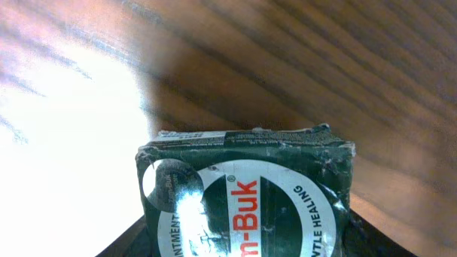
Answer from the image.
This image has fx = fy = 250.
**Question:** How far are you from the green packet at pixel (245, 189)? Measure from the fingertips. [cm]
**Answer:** 3.8 centimetres, roughly.

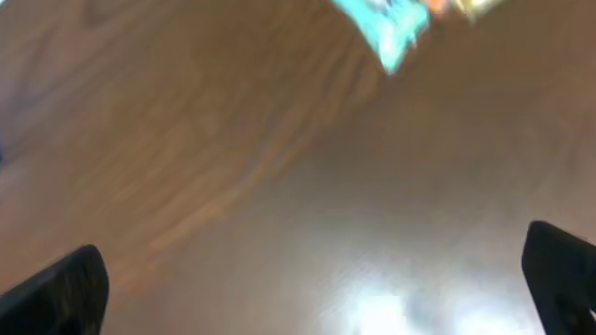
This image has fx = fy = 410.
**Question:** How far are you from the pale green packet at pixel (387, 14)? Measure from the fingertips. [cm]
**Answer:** 30.6 centimetres, roughly.

